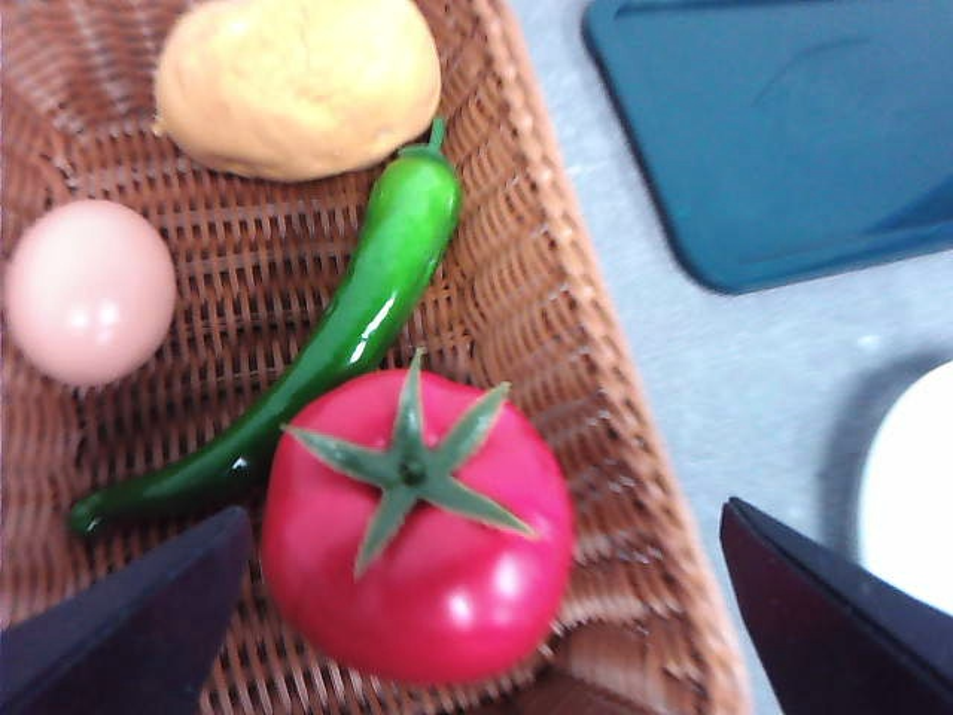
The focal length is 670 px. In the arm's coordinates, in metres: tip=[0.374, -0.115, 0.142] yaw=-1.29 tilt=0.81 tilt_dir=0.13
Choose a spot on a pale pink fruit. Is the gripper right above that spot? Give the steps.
Pale pink fruit: at (90, 291)
Going straight down, the gripper lands at: (470, 549)
Gap right in the picture ≈ -0.104 m
Gap up in the picture ≈ 0.073 m
Picture right, in the arm's axes = (cos(yaw), sin(yaw)) = (cos(-1.29), sin(-1.29)) = (0.277, -0.961)
Picture up, in the arm's axes = (-sin(yaw), cos(yaw)) = (0.961, 0.277)
Move = gap right × picture right + gap up × picture up = -0.104 × (0.277, -0.961) + 0.073 × (0.961, 0.277) = (0.041, 0.120) m
New position = tip + move = (0.374, -0.115) + (0.041, 0.120) = (0.415, 0.005) m
Length of the move = √(0.041² + 0.120²) = 0.127 m
Lined up (within 0.02 m)? 0.127 ≥ 0.02, so no
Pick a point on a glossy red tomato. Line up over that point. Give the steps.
Glossy red tomato: at (419, 528)
Going straight down, the gripper lands at: (470, 549)
Gap right in the picture ≈ -0.012 m
Gap up in the picture ≈ 0.006 m
Picture right, in the arm's axes = (cos(yaw), sin(yaw)) = (cos(-1.29), sin(-1.29)) = (0.277, -0.961)
Picture up, in the arm's axes = (-sin(yaw), cos(yaw)) = (0.961, 0.277)
Move = gap right × picture right + gap up × picture up = -0.012 × (0.277, -0.961) + 0.006 × (0.961, 0.277) = (0.002, 0.013) m
New position = tip + move = (0.374, -0.115) + (0.002, 0.013) = (0.376, -0.102) m
Length of the move = √(0.002² + 0.013²) = 0.013 m
Already lined up (within 0.02 m)? 0.013 < 0.02, so yes
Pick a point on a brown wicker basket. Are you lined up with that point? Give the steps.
Brown wicker basket: at (596, 359)
Going straight down, the gripper lands at: (470, 549)
Gap right in the picture ≈ 0.038 m
Gap up in the picture ≈ 0.058 m
Picture right, in the arm's axes = (cos(yaw), sin(yaw)) = (cos(-1.29), sin(-1.29)) = (0.277, -0.961)
Picture up, in the arm's axes = (-sin(yaw), cos(yaw)) = (0.961, 0.277)
Move = gap right × picture right + gap up × picture up = 0.038 × (0.277, -0.961) + 0.058 × (0.961, 0.277) = (0.066, -0.020) m
New position = tip + move = (0.374, -0.115) + (0.066, -0.020) = (0.440, -0.135) m
Length of the move = √(0.066² + (-0.020)²) = 0.069 m
Lined up (within 0.02 m)? 0.069 ≥ 0.02, so no
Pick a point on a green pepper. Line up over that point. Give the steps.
Green pepper: at (350, 319)
Going straight down, the gripper lands at: (470, 549)
Gap right in the picture ≈ -0.034 m
Gap up in the picture ≈ 0.075 m
Picture right, in the arm's axes = (cos(yaw), sin(yaw)) = (cos(-1.29), sin(-1.29)) = (0.277, -0.961)
Picture up, in the arm's axes = (-sin(yaw), cos(yaw)) = (0.961, 0.277)
Move = gap right × picture right + gap up × picture up = -0.034 × (0.277, -0.961) + 0.075 × (0.961, 0.277) = (0.063, 0.053) m
New position = tip + move = (0.374, -0.115) + (0.063, 0.053) = (0.437, -0.062) m
Length of the move = √(0.063² + 0.053²) = 0.082 m
Already lined up (within 0.02 m)? 0.082 ≥ 0.02, so no
